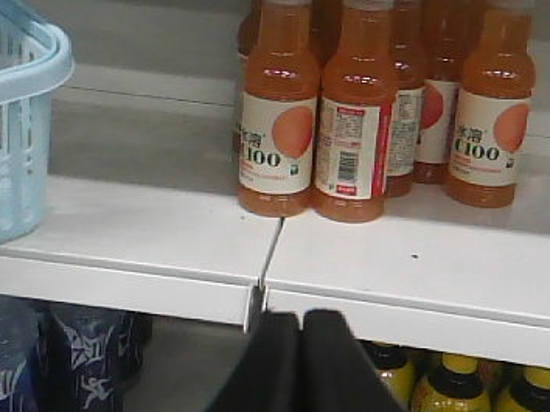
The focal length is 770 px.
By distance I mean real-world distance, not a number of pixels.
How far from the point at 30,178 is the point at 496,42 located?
39.7 cm

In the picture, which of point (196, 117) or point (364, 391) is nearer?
point (364, 391)

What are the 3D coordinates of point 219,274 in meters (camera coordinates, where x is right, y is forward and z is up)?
(-0.041, 0.570, -0.050)

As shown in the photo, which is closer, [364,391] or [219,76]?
[364,391]

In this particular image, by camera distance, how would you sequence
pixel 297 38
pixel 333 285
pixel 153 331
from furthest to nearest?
1. pixel 153 331
2. pixel 297 38
3. pixel 333 285

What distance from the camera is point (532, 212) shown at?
694mm

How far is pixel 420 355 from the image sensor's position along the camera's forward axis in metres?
0.701

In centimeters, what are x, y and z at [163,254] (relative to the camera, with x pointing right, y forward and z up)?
(-8.5, 59.0, -3.7)

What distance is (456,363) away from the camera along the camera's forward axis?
65.6 centimetres

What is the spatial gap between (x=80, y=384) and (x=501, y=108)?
496 millimetres

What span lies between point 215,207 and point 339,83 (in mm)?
155

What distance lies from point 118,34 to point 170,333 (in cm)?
38.1

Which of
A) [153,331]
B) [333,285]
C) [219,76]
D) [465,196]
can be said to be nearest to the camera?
[333,285]

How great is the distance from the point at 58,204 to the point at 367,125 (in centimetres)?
26.6

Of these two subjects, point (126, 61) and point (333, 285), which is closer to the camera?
point (333, 285)

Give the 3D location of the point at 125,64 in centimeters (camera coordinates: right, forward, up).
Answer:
(-16.9, 87.0, 16.0)

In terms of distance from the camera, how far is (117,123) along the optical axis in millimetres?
833

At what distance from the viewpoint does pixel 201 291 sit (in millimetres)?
565

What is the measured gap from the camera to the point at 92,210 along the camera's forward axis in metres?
0.648

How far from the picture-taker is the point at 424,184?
73.7 cm

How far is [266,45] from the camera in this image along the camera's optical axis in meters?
0.611

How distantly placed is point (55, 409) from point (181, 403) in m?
0.139

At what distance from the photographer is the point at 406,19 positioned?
2.077 ft
